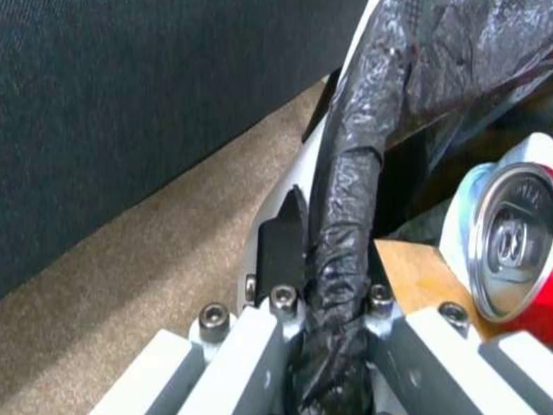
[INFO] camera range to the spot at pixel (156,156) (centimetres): 22
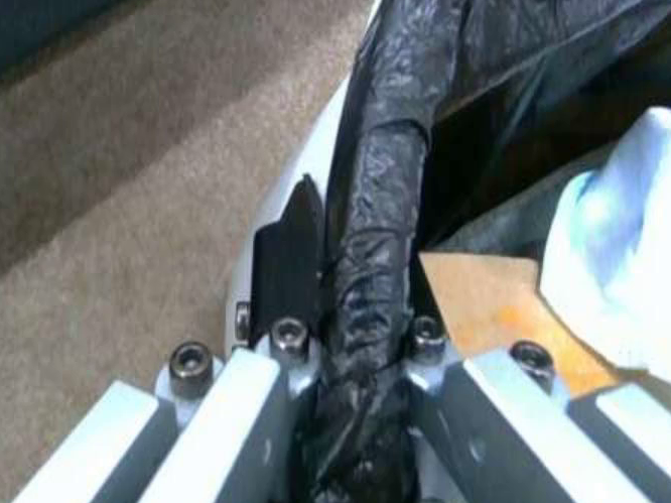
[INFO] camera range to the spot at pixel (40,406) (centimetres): 35
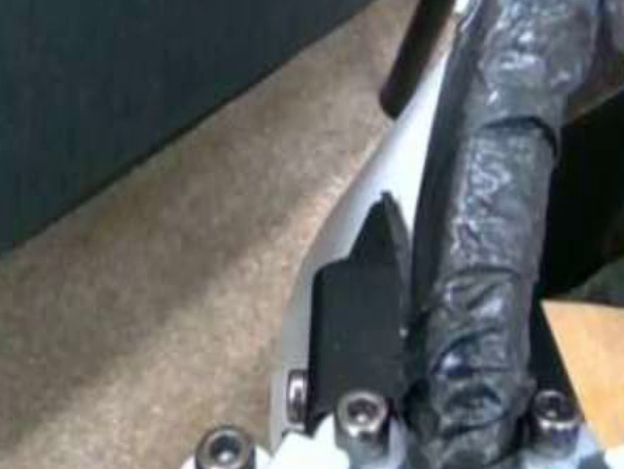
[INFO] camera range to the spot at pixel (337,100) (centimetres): 55
